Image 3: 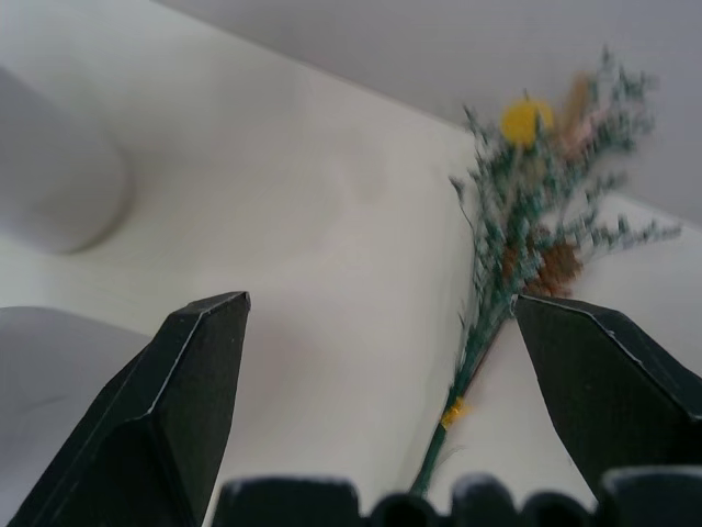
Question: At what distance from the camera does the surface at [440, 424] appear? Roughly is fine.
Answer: 22 cm

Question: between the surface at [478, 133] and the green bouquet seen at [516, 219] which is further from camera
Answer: the surface at [478, 133]

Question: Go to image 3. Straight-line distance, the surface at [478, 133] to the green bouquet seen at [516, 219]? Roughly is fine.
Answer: 7 cm

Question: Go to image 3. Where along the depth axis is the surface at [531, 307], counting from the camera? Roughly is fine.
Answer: 10 cm

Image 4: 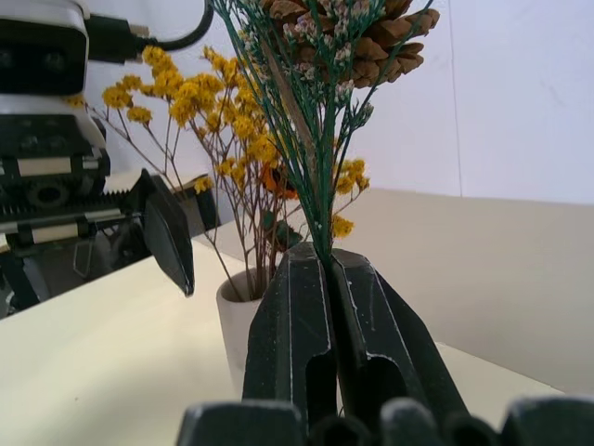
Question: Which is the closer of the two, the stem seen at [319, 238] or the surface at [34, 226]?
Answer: the stem seen at [319, 238]

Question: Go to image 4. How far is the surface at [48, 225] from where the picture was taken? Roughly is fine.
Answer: 17 cm

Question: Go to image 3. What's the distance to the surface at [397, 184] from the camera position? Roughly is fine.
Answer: 28 cm

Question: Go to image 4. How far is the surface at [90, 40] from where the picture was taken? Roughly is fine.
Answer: 17 cm

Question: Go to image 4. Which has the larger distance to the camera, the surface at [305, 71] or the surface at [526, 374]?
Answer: the surface at [526, 374]

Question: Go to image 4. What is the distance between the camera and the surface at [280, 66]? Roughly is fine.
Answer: 10 cm

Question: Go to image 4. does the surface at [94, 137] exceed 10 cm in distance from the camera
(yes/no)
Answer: yes

